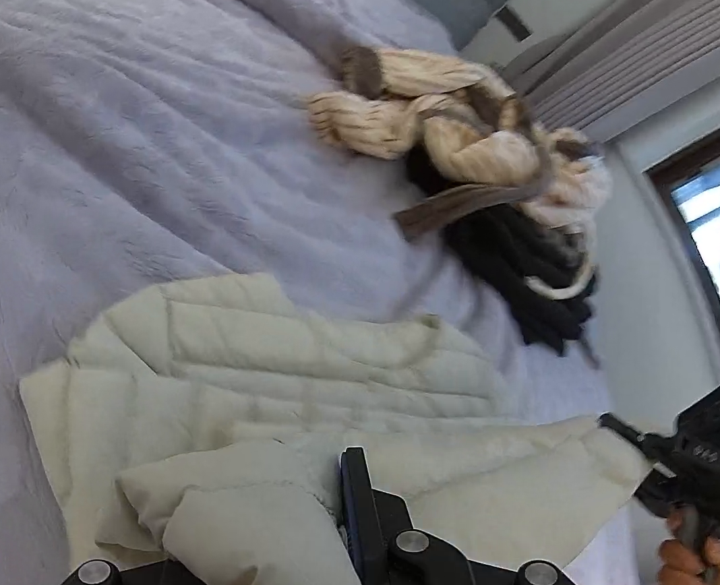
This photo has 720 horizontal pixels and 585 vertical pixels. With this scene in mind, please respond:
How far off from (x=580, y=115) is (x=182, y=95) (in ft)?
4.881

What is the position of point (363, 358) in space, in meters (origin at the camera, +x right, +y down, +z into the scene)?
(0.003, 0.053, 0.339)

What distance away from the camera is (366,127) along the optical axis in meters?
0.482

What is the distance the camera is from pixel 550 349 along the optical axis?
2.167 ft

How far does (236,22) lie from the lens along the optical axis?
528mm

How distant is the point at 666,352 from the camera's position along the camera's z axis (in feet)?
3.510

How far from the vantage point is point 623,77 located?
117.7 centimetres

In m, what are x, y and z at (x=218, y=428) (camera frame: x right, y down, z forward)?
(-0.085, 0.081, 0.232)

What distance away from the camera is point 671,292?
1.100 meters

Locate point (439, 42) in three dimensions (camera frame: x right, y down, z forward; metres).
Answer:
(0.259, -0.777, 1.110)

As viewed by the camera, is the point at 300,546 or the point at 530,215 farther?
the point at 530,215

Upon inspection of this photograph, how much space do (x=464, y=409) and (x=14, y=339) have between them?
381 millimetres

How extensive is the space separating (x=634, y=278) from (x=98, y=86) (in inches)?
58.43

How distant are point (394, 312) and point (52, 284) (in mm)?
315

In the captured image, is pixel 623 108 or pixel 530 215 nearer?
pixel 530 215

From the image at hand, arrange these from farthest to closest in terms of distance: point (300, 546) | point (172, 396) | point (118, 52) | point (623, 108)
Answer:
point (623, 108)
point (118, 52)
point (172, 396)
point (300, 546)

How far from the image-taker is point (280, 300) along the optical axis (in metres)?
0.305

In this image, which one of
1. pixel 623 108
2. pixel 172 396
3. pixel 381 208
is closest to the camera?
pixel 172 396

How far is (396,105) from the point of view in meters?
0.580

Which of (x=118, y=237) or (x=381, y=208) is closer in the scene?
(x=118, y=237)

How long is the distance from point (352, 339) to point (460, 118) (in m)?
0.351

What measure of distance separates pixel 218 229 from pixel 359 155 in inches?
10.50

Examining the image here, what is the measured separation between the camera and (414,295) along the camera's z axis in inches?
18.21
